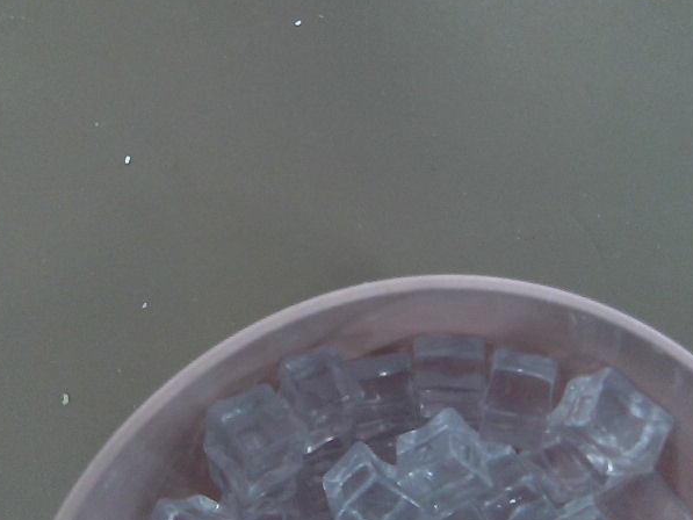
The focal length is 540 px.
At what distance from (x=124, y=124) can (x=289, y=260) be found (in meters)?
0.09

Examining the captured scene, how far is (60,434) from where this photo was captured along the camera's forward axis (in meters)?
0.20

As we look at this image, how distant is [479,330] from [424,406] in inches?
1.23

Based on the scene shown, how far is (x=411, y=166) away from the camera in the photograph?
23.3 centimetres

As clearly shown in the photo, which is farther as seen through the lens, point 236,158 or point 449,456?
point 236,158

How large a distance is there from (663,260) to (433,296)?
131 mm

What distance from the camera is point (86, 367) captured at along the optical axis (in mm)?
209

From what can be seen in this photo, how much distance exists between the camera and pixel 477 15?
0.24 meters

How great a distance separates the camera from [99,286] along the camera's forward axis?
214 mm

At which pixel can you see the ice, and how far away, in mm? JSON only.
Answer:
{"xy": [431, 453], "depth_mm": 171}

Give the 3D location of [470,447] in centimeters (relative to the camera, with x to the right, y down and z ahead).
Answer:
(4.0, 6.0, 17.2)

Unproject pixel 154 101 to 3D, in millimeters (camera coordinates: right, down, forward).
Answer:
(-80, -66, 226)

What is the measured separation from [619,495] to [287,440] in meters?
0.10

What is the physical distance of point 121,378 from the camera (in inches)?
8.25

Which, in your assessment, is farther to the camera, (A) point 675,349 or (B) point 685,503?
(A) point 675,349

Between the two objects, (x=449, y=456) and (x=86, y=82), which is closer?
(x=449, y=456)

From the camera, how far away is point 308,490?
6.84 inches

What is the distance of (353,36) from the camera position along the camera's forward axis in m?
0.24
